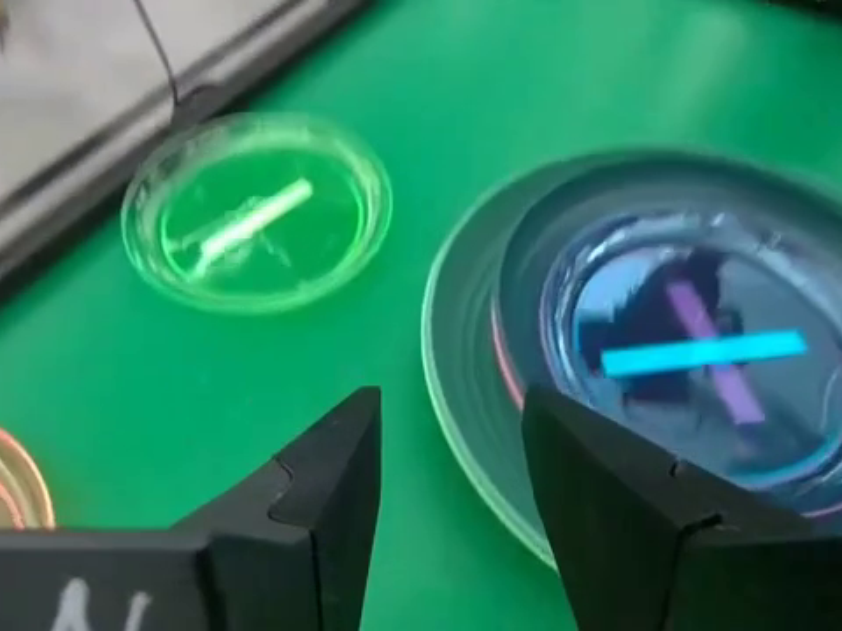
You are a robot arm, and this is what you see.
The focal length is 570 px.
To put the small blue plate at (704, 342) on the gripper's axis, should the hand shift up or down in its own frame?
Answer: down
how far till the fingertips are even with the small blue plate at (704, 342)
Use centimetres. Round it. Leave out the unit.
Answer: 15
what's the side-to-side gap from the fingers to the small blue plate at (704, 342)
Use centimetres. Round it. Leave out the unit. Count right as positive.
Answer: 13
